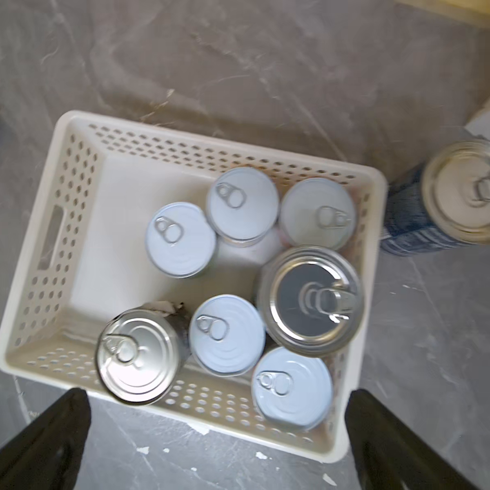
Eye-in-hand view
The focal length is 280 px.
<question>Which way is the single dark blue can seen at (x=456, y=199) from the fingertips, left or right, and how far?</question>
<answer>Right by 8.0 inches.</answer>
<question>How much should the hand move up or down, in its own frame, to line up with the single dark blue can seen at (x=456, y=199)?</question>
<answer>Up by 0.7 inches.</answer>
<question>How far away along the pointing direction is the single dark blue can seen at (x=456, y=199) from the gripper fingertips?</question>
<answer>6.4 inches.</answer>
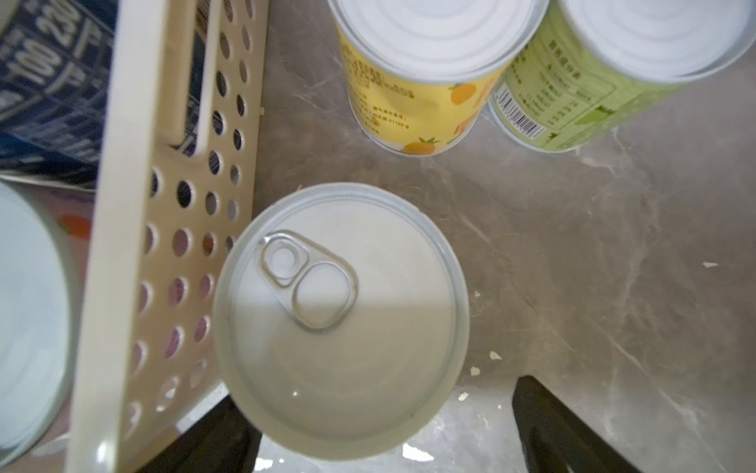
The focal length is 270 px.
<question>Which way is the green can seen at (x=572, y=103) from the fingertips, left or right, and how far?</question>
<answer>Right by 3.1 inches.</answer>
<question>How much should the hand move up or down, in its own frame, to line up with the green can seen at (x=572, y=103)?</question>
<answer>Up by 3.4 inches.</answer>
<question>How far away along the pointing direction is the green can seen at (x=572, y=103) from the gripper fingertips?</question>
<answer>2.5 inches.</answer>
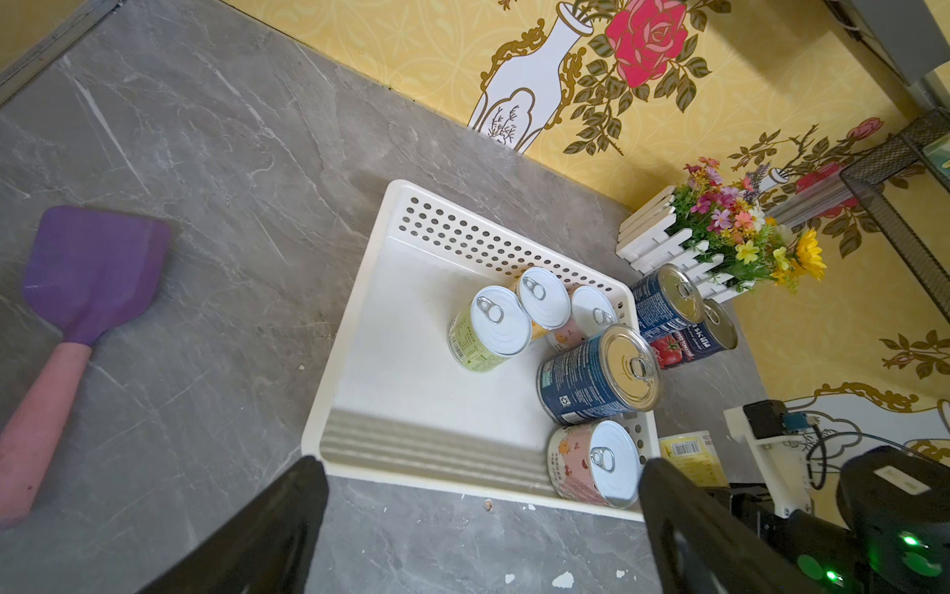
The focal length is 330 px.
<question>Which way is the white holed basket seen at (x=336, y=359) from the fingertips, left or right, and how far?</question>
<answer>Left by 4.1 inches.</answer>
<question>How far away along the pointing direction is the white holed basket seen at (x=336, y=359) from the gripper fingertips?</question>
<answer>5.2 inches.</answer>
